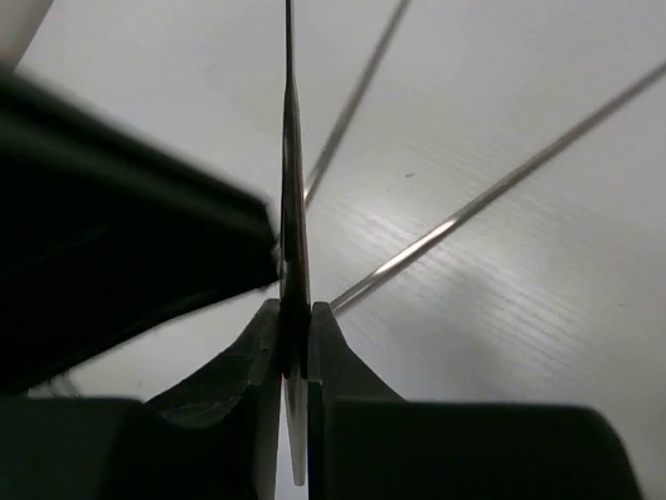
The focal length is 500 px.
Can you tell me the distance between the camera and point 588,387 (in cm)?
23.0

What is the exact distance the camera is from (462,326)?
262 mm

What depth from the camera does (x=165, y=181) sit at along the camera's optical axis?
9.9 centimetres

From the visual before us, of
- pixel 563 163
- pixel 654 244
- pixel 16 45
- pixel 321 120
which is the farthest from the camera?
pixel 16 45

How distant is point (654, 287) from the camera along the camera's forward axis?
0.746 feet

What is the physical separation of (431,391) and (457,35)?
210mm

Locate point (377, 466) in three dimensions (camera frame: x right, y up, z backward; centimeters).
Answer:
(0.3, -1.4, -3.1)

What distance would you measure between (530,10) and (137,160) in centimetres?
26.6

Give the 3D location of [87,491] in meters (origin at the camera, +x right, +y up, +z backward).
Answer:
(-0.015, -0.015, -0.029)

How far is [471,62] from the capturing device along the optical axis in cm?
29.3

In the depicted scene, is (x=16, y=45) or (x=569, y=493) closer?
(x=569, y=493)

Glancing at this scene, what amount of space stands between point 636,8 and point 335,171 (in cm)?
18.3

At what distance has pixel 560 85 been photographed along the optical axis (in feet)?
0.875

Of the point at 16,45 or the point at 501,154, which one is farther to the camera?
the point at 16,45

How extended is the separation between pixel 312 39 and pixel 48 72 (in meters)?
0.329

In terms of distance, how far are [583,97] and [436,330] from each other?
14.4cm

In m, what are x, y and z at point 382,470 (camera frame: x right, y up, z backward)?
(0.003, -0.014, -0.031)

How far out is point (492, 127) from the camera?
278 mm

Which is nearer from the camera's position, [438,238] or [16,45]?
[438,238]

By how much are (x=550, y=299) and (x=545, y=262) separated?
0.061ft

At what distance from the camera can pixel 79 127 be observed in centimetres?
9.9

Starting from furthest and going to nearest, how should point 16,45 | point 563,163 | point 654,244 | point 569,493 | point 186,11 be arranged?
point 16,45 → point 186,11 → point 563,163 → point 654,244 → point 569,493

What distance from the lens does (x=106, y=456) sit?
0.031 meters
